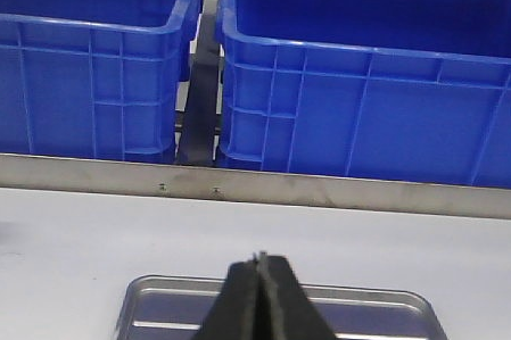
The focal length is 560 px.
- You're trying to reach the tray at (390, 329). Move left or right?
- right
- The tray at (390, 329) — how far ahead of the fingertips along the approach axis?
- about 26 cm
